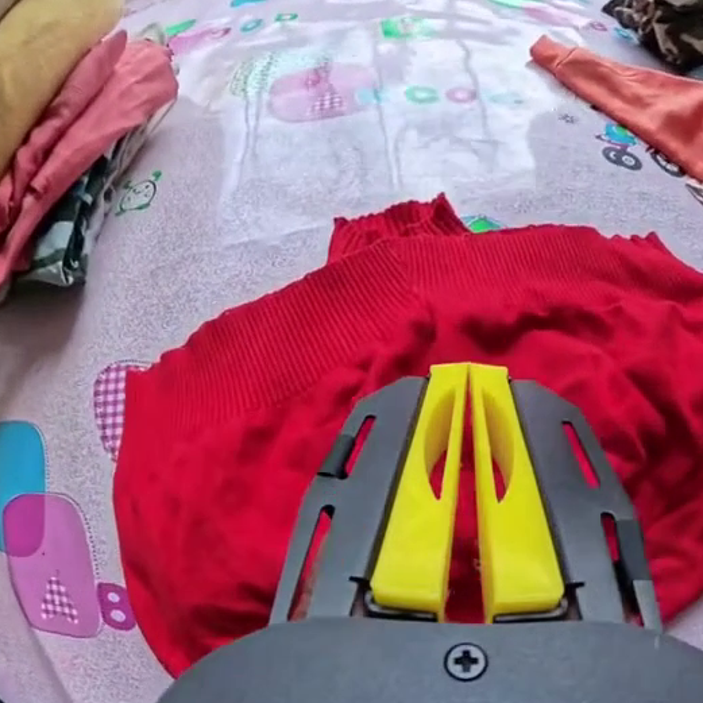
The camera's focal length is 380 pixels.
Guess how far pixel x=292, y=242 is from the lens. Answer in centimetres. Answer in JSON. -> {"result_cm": 34.8}
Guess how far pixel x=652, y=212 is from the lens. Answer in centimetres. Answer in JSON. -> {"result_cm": 31.8}
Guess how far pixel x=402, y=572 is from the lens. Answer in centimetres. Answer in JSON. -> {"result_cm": 6.4}
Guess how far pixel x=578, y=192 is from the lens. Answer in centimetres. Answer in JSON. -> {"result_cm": 33.7}
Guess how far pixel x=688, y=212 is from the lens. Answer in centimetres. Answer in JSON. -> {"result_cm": 31.4}
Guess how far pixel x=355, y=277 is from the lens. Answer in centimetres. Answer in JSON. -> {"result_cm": 29.2}
